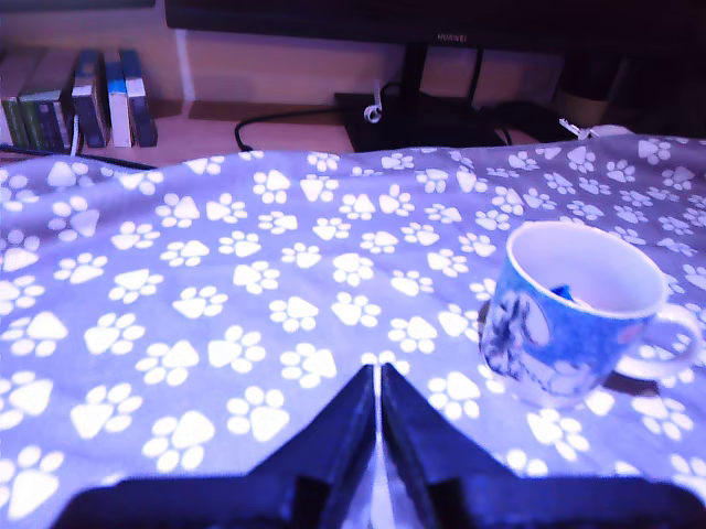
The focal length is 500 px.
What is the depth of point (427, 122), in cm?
60.1
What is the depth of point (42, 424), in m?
0.247
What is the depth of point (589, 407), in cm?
29.3
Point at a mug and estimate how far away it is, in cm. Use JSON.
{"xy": [553, 346], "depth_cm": 25.9}
